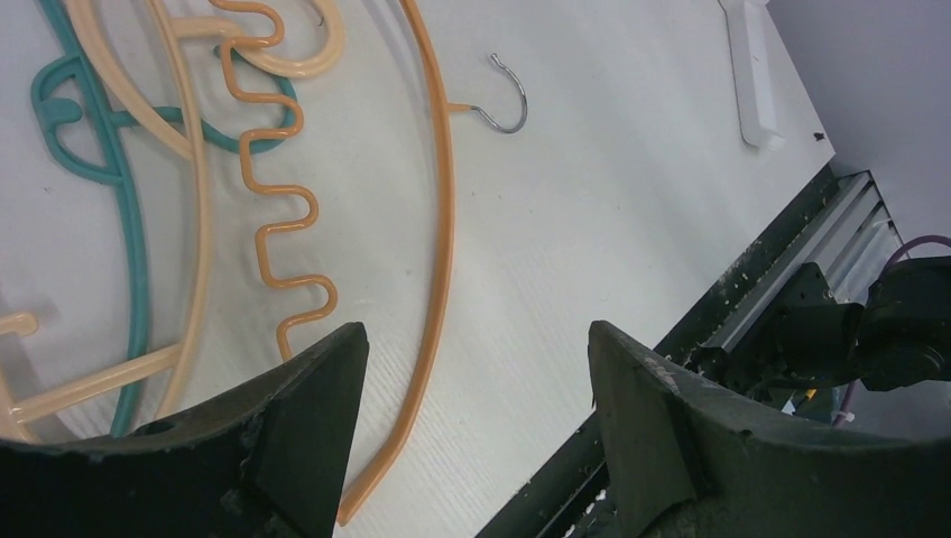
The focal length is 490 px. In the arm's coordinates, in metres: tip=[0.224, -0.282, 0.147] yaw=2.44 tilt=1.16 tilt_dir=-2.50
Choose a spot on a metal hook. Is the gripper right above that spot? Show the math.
Metal hook: pixel (453, 107)
Spot straight below the gripper: (364, 354)
Gap right in the picture ≈ 0.049 m
Gap up in the picture ≈ 0.161 m
Picture right, in the arm's axes = (cos(yaw), sin(yaw)) = (cos(2.44), sin(2.44)) = (-0.764, 0.645)
Picture up, in the arm's axes = (-sin(yaw), cos(yaw)) = (-0.645, -0.764)
Move = gap right × picture right + gap up × picture up = 0.049 × (-0.764, 0.645) + 0.161 × (-0.645, -0.764) = (-0.141, -0.091) m
New position = tip + move = (0.224, -0.282) + (-0.141, -0.091) = (0.083, -0.373) m
Length of the move = √((-0.141)² + (-0.091)²) = 0.168 m
Lined up (within 0.02 m)? 0.168 ≥ 0.02, so no
